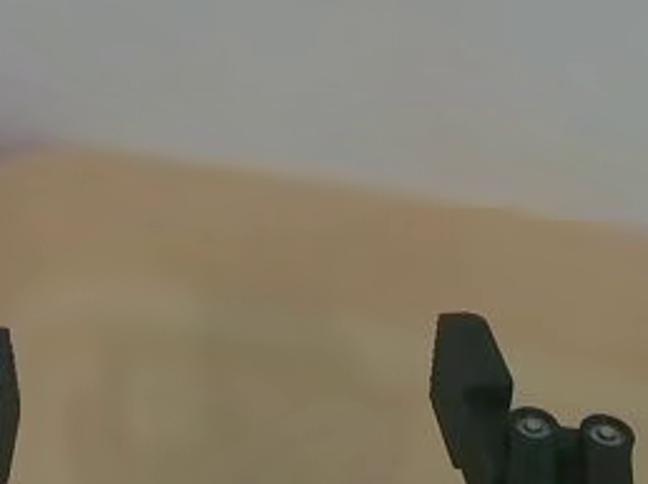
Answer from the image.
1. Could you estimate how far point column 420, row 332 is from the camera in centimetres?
38.4 centimeters.
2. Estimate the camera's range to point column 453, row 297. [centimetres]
36.7 centimeters.
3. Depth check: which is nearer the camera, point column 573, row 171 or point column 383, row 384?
Point column 573, row 171.
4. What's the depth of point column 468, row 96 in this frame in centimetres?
31.1 centimeters.
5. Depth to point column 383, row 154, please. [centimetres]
33.6 centimeters.
